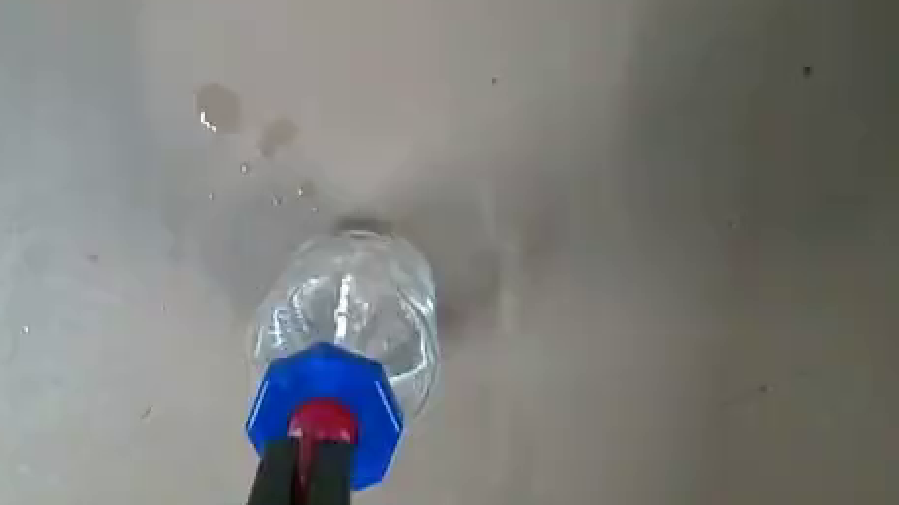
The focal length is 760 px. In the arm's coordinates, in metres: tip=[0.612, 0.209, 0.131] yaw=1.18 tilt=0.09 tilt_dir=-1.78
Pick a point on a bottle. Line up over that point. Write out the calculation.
Bottle: at (355, 307)
Going straight down, the gripper lands at: (361, 315)
Offset right in the image ≈ 0.004 m
Offset up in the image ≈ 0.018 m
Image right, in the arm's axes = (cos(yaw), sin(yaw)) = (cos(1.18), sin(1.18)) = (0.381, 0.925)
Image up, in the arm's axes = (-sin(yaw), cos(yaw)) = (-0.925, 0.381)
Move = offset right · image right + offset up · image up = 0.004 · (0.381, 0.925) + 0.018 · (-0.925, 0.381) = (-0.015, 0.011) m
Target = tip + move = (0.612, 0.209) + (-0.015, 0.011) = (0.597, 0.220) m
Distance to move = √((-0.015)² + 0.011²) = 0.019 m
Lined up before the move (within 0.02 m)? 0.019 < 0.02, so yes
